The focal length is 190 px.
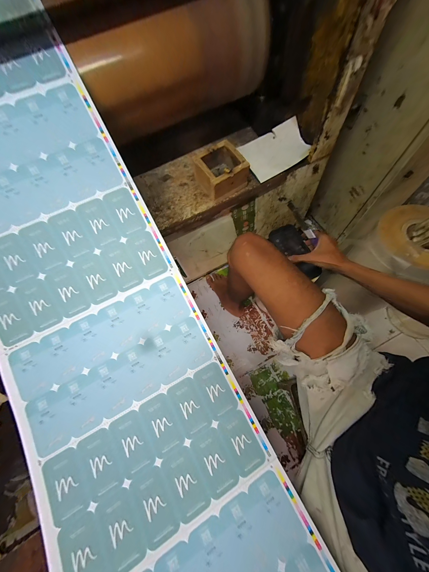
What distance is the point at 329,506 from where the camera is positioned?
0.334m

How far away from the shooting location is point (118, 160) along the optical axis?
0.386 meters

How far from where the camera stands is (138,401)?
35.5 cm

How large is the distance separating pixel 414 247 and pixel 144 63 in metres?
0.725

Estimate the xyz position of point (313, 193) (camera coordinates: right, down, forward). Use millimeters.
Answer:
(396, -372, 779)

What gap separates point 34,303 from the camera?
14.51 inches

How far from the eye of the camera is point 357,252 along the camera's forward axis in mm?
530

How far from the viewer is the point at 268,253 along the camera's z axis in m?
0.358

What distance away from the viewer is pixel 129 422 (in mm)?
345

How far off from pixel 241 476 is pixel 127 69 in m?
0.848

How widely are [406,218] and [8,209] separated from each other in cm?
85.5

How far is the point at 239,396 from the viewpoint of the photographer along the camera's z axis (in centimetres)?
36.8

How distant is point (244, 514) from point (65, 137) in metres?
0.727

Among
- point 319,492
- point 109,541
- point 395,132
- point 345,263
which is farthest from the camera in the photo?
point 395,132

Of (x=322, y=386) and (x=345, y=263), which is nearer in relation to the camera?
(x=322, y=386)

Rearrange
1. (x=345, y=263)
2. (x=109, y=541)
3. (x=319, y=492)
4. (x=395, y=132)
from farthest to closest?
(x=395, y=132), (x=345, y=263), (x=319, y=492), (x=109, y=541)

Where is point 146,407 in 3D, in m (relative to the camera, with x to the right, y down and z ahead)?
(-0.123, 0.221, 0.354)

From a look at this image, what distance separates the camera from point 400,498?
21.2cm

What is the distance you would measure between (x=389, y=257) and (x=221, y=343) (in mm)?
557

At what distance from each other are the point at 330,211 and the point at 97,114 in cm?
99.5

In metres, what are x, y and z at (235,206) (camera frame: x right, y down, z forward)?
(0.068, -0.262, 0.637)

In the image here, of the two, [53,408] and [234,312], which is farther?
[234,312]

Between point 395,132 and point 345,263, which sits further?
point 395,132
